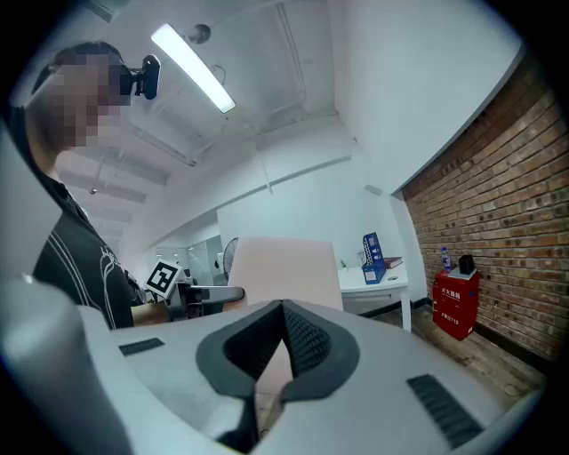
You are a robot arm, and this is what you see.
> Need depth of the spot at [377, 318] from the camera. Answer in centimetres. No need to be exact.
127 centimetres.
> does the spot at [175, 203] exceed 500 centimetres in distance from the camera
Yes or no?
No.
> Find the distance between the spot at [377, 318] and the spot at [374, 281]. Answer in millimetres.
1116 millimetres.
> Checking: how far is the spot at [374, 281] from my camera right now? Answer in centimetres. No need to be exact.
70 centimetres.
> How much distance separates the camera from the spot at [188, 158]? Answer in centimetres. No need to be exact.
212 centimetres.
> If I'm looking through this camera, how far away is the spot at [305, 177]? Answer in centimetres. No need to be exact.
178 centimetres.
